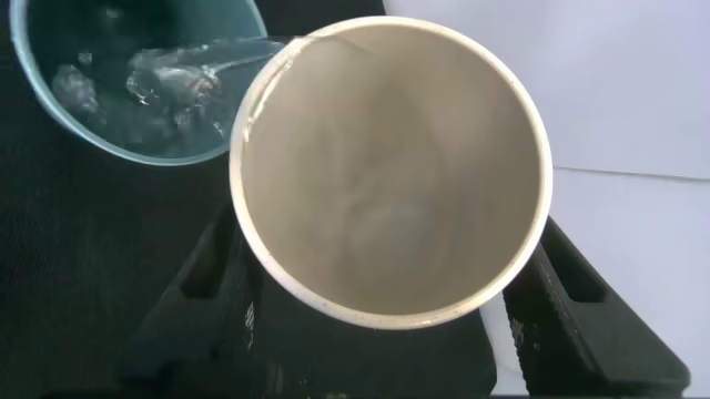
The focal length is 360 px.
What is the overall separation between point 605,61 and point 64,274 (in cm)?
36.5

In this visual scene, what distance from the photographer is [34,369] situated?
182 millimetres

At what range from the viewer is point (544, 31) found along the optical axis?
26.9 cm

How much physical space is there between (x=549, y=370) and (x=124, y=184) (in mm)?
212

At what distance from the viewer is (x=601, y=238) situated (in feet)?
1.09

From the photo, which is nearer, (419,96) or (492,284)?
(492,284)

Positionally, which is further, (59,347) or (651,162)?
(651,162)

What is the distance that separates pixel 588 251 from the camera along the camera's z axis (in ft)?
1.14

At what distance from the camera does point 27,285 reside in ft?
0.58

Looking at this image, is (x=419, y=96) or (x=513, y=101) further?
(x=419, y=96)

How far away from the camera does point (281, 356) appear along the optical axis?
11.24 inches

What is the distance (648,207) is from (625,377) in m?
0.30

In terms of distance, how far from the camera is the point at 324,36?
86 mm

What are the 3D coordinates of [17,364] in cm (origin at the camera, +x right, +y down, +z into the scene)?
(-16.6, 8.0, 17.7)

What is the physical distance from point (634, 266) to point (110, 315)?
412 mm

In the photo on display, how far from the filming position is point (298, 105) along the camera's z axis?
0.328 feet

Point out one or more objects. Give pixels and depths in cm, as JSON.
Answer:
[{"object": "cream cup", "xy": [391, 172], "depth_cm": 12.5}]

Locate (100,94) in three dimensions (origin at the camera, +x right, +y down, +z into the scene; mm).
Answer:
(-121, -52, 171)
